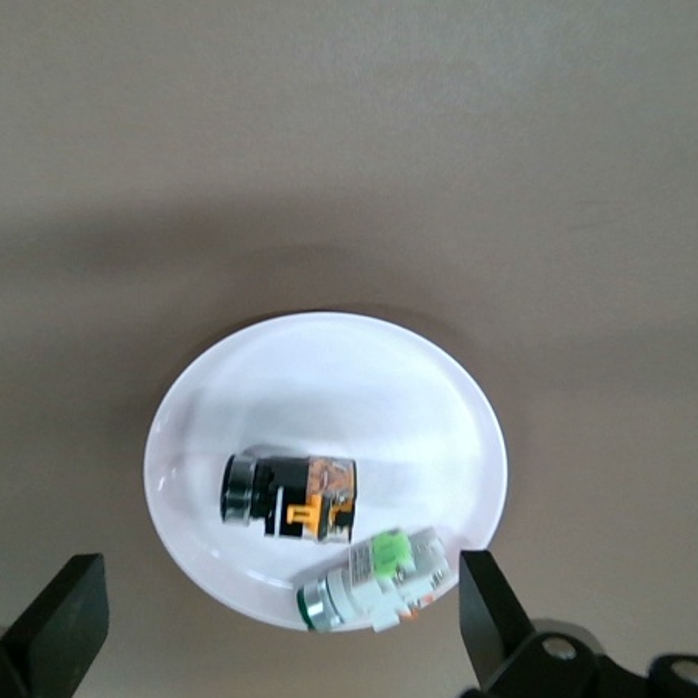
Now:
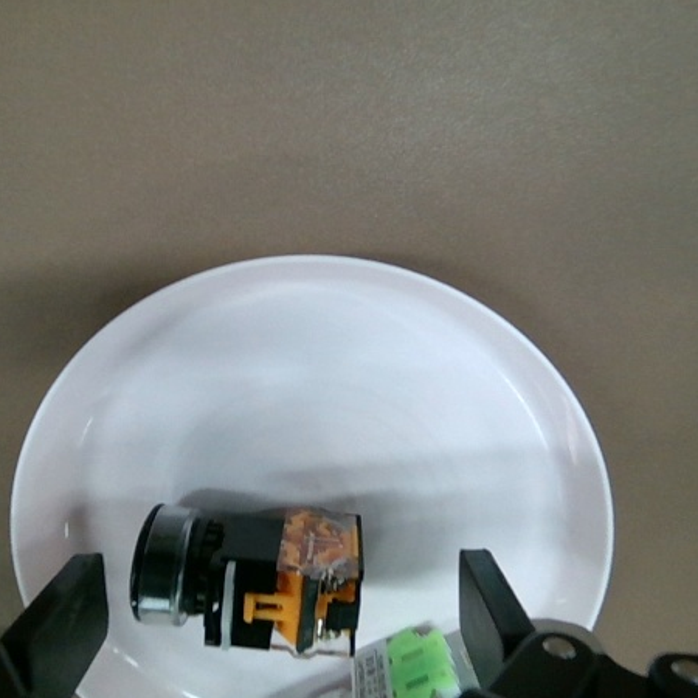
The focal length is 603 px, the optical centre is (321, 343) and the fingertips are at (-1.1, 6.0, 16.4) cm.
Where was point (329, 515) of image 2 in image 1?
[336, 462]
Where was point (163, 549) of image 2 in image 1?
[239, 481]
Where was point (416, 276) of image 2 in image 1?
[396, 327]
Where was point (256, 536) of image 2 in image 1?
[293, 474]
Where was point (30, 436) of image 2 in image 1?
[159, 413]
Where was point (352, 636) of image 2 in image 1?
[350, 530]
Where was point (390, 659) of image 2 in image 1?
[373, 549]
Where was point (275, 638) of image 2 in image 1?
[304, 531]
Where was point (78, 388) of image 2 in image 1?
[186, 384]
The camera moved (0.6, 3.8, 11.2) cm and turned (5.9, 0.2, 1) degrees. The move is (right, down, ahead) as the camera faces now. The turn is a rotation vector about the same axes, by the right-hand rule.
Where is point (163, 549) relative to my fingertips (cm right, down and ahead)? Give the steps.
In image 1: (239, 481)
Lens distortion: small
Without the rotation = (239, 481) rotated by (-5.9, -0.2, -1) degrees = (237, 550)
Shift in x = 237 - 163 = 74 px
Pixels from centre = 237 - 321 = -84 px
Depth = (focal length * move right - pixels from centre * move ahead) / shift = (603 * 0.6 - (-84) * 11.2) / 74 = (361.8 - (-940.8)) / 74 = 1302.6 / 74 = 17.6 cm
Right of the camera = (x - centre x) * depth / focal length = (163 - 321) * 17.6 / 603 = -4.6 cm
Down from the camera = (y - centre y) * depth / focal length = (549 - 343) * 17.6 / 603 = 6.0 cm
Offset = (right, down, depth) - fingertips = (-4.6, 6.0, 17.6) - (-1.1, 6.0, 16.4) = (-3.5, 0.0, 1.2) cm
Between the fingers? maybe
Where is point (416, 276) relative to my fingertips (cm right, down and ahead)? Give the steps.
In image 1: (396, 327)
Lens distortion: small
Without the rotation = (396, 327) rotated by (-5.9, -0.2, -1) degrees = (394, 388)
Shift in y = 388 - 276 = 112 px
Pixels from centre = 388 - 343 = 45 px
Depth = (focal length * move down - pixels from centre * move ahead) / shift = (603 * 3.8 - 45 * 11.2) / 112 = (2291.4 - 504) / 112 = 1787.4 / 112 = 16.0 cm
Right of the camera = (x - centre x) * depth / focal length = (416 - 321) * 16.0 / 603 = 2.5 cm
Down from the camera = (y - centre y) * depth / focal length = (276 - 343) * 16.0 / 603 = -1.8 cm
Offset = (right, down, depth) - fingertips = (2.5, -1.8, 16.0) - (-1.1, 6.0, 16.4) = (3.6, -7.8, -0.4) cm
Between the fingers? no
